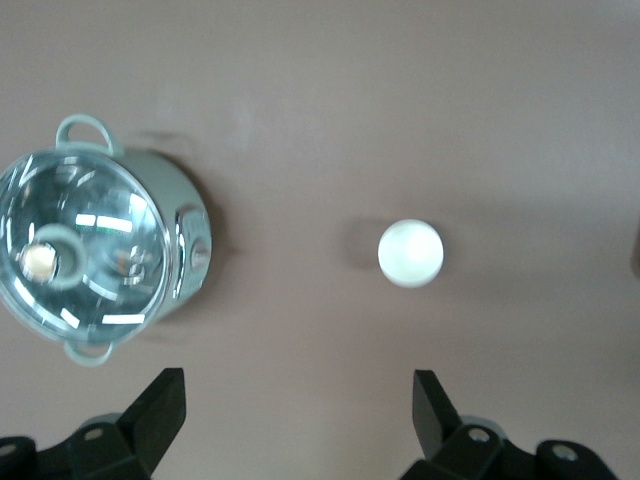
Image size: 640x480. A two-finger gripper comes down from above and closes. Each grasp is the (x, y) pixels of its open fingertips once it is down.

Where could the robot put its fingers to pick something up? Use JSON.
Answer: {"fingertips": [[376, 264], [440, 233]]}

